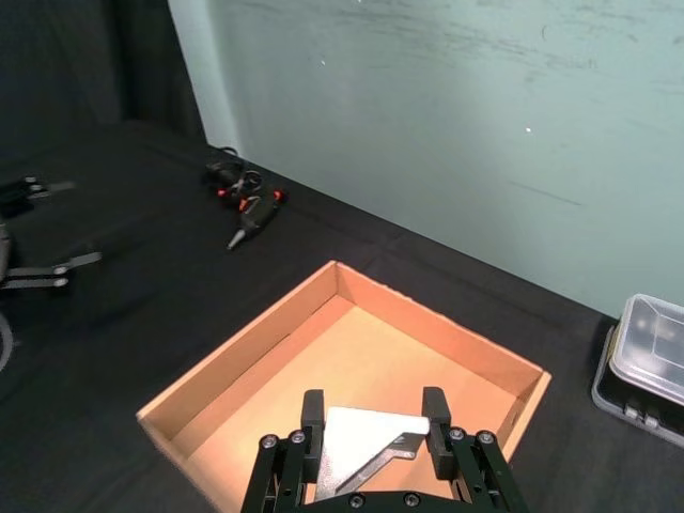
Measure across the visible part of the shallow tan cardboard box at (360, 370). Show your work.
True size: about 25.5 cm
Edge pixels: (138, 414), (495, 345)
Size in the image = sqrt((495 - 138)^2 + (414 - 345)^2) = 364 px
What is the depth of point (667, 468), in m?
0.284
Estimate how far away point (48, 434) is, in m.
0.304
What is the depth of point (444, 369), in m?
0.344
